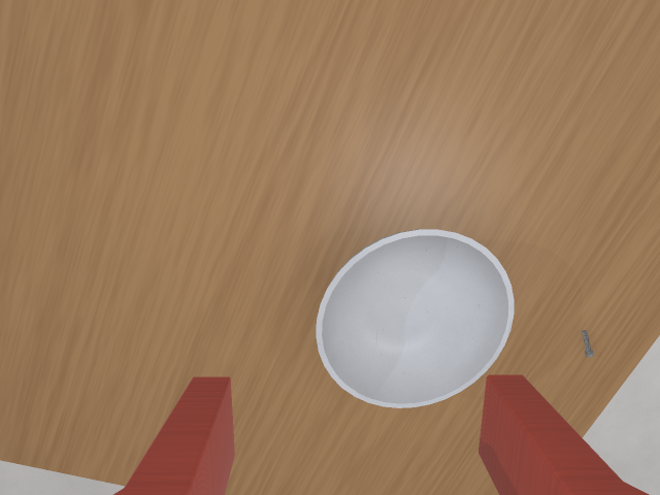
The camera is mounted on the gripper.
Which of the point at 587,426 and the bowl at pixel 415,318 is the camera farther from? The point at 587,426
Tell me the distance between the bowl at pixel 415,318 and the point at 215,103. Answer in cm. 15.5 cm
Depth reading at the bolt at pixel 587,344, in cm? 27.1 cm
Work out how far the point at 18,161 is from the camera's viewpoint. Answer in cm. 19.9 cm
